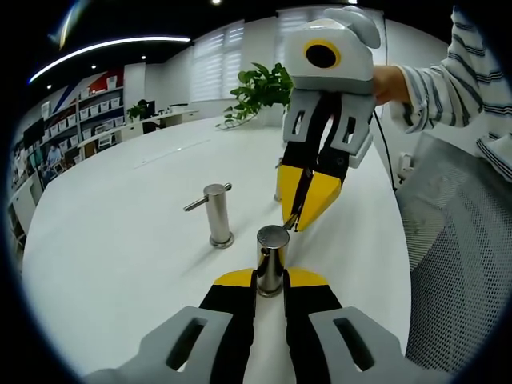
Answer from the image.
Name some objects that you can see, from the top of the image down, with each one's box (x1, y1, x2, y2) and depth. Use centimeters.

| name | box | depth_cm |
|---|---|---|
| green potted plant | [224, 63, 293, 128] | 70.0 |
| green potted plant | [126, 105, 146, 122] | 203.6 |

